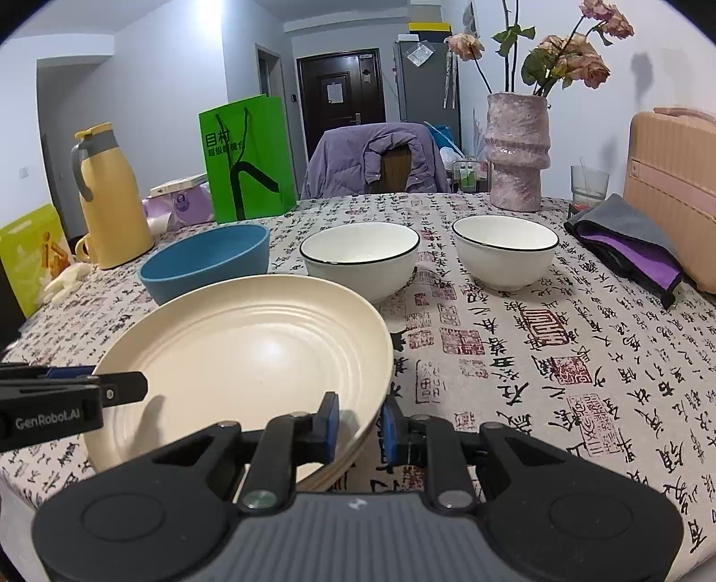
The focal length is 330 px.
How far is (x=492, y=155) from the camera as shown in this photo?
0.57 m

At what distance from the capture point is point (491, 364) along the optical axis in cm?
24.5

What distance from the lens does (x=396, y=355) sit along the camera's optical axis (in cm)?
26.9

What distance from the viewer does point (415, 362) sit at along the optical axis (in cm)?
25.6

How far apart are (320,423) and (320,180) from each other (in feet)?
4.41

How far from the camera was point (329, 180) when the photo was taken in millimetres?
1274

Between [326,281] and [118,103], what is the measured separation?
393.1cm

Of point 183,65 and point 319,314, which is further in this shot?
point 183,65

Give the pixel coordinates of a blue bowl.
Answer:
(206,260)

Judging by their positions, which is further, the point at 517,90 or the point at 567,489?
the point at 517,90

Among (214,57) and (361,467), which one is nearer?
(361,467)

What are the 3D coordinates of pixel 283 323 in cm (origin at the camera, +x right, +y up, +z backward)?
(-5.3, 0.0, -23.3)

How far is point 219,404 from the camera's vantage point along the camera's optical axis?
189mm

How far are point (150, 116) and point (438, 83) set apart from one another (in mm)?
2816

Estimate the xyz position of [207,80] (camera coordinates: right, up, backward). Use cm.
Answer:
(-135.9, 219.1, -217.2)

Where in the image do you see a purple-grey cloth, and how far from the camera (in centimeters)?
(627, 246), 33.1 centimeters

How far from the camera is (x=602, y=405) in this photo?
190 millimetres

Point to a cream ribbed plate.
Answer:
[251,354]

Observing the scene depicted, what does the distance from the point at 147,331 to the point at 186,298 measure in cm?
4.0

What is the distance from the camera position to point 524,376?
0.23 metres
